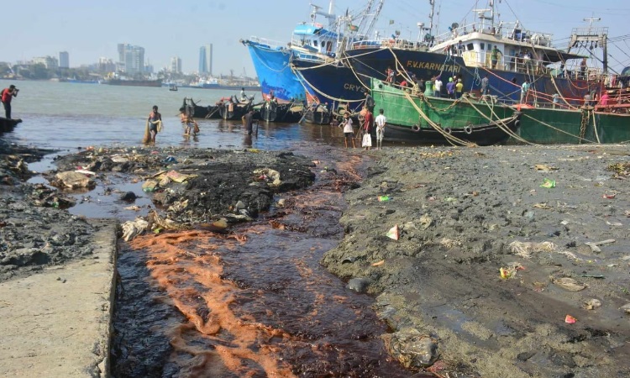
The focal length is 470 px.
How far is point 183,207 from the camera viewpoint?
796 centimetres

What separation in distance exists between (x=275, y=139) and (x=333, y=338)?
16870 mm

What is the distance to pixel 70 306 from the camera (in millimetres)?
3654

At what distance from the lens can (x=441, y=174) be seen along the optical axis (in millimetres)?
10078

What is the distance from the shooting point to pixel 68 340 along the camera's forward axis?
10.3 ft

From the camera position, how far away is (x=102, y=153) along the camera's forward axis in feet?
43.9

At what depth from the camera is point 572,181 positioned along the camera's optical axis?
8.69m

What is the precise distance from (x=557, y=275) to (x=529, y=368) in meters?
1.61

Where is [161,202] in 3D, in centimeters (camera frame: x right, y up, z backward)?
(-281, -25, -857)

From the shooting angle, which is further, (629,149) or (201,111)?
(201,111)

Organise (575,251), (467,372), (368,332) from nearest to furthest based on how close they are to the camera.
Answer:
(467,372) < (368,332) < (575,251)

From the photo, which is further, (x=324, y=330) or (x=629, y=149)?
(x=629, y=149)

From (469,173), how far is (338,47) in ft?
74.5

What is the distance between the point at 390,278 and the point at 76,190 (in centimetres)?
733

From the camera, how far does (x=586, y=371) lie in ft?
10.5

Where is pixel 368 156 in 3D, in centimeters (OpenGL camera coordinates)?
(178, 108, -1557)

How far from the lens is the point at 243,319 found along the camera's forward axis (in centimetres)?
435

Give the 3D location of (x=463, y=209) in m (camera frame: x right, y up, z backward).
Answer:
(2.18, -0.30, -6.88)

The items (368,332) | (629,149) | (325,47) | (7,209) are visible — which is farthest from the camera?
(325,47)

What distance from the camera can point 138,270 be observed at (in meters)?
5.42

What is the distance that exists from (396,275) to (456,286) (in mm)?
654

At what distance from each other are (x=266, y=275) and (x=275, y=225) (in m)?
2.02

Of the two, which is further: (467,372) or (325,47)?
(325,47)
